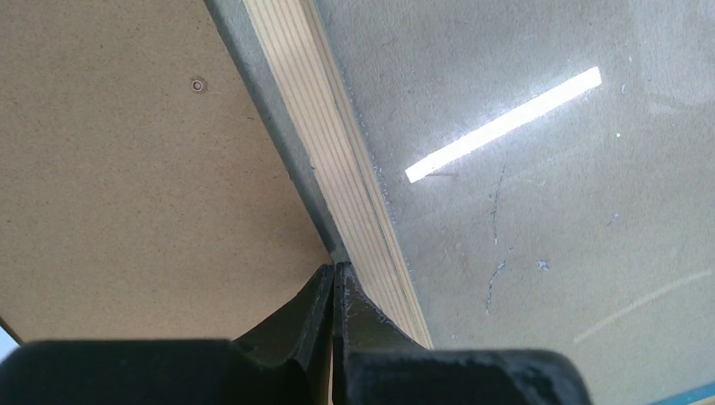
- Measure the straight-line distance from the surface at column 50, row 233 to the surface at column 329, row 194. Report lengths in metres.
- 0.102 metres
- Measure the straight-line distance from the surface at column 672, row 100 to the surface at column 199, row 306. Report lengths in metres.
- 0.209 metres
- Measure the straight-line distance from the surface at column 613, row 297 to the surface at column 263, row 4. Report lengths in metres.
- 0.207 metres
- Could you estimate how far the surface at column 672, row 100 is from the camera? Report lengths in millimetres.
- 154 millimetres
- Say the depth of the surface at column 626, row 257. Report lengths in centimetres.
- 18.6 centimetres
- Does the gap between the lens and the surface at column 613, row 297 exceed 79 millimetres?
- Yes
